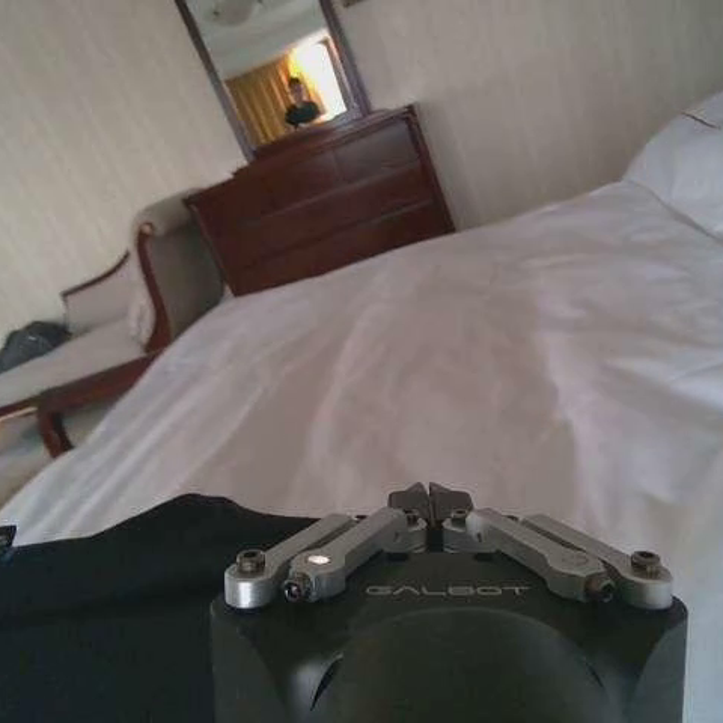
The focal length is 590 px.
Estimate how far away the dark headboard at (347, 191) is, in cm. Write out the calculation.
Real size ≈ 111.1 cm
Edge pixels: (207, 236), (432, 164)
Size in the image = sqrt((432 - 207)^2 + (236 - 164)^2) = 236 px
Depth = focal length * real size / size in the image = 590 * 111.1 / 236 = 277.8 cm
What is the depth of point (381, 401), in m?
0.661
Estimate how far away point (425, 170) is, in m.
2.591
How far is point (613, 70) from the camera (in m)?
2.770
